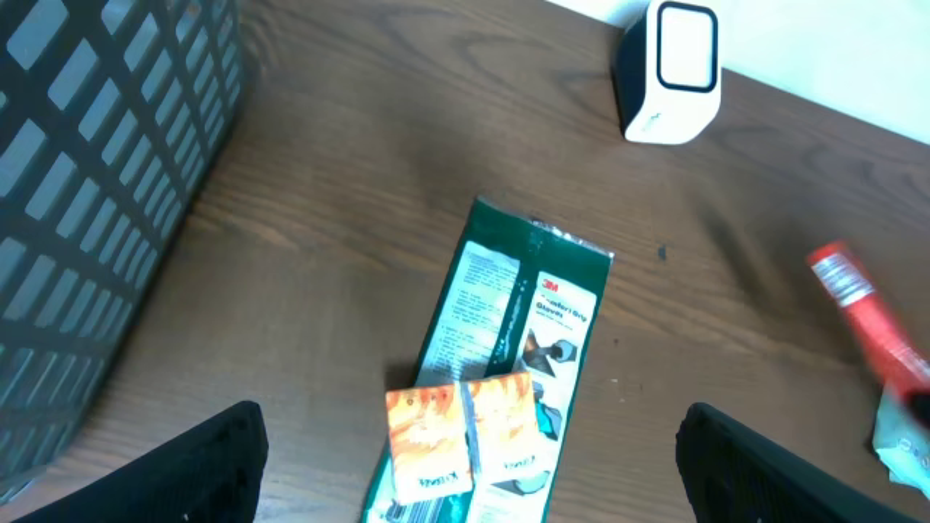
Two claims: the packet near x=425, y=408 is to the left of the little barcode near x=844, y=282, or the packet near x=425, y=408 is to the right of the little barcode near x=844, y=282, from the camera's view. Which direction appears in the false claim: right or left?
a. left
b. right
b
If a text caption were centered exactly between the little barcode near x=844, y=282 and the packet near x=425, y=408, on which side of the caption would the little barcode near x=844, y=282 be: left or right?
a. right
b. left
a
